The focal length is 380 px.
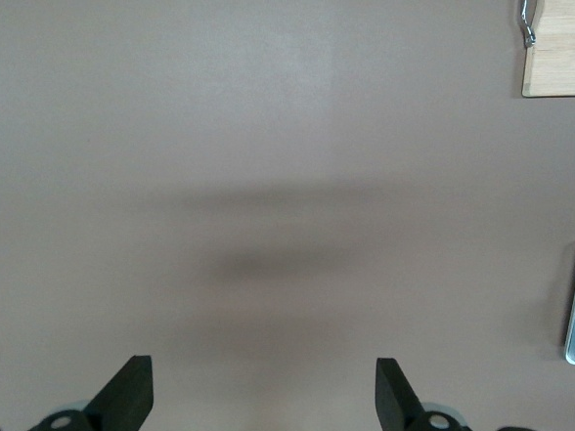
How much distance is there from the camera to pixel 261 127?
49.3 centimetres

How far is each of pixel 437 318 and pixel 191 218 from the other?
0.39 meters

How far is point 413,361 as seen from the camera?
1.931ft

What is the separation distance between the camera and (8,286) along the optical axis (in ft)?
1.76

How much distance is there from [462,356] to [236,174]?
1.474 ft

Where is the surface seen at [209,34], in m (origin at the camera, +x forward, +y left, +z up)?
(0.464, 0.095, 0.220)

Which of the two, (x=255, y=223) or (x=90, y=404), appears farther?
(x=255, y=223)

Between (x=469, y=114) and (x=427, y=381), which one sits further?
(x=427, y=381)

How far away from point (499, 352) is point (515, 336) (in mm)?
36

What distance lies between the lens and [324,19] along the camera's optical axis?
0.46m

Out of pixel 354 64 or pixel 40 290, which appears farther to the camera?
pixel 40 290

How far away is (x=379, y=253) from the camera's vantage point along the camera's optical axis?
54.2 centimetres

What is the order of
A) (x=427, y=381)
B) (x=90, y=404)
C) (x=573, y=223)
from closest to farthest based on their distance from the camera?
(x=90, y=404) → (x=573, y=223) → (x=427, y=381)

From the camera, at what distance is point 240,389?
1.943ft

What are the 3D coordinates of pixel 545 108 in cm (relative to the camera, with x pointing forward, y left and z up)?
(49.8, -34.1, 14.1)

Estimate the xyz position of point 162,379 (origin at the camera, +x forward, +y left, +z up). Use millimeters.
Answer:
(584, 195, -256)

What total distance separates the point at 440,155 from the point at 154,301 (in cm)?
45.1

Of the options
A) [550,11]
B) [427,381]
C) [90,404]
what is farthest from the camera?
[427,381]

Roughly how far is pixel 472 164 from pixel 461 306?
214mm

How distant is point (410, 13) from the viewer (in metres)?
0.47

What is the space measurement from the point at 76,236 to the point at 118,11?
0.29 meters

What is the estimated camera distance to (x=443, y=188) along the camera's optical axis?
521mm

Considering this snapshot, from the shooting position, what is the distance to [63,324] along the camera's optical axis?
555 mm
